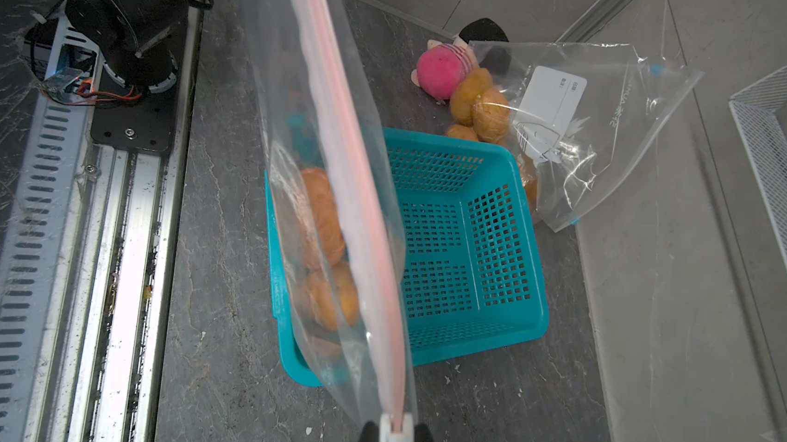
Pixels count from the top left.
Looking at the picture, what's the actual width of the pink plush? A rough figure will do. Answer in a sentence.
For the pink plush, the width is 8 centimeters.
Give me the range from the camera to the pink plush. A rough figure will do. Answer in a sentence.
The range from the camera to the pink plush is 51 centimeters.
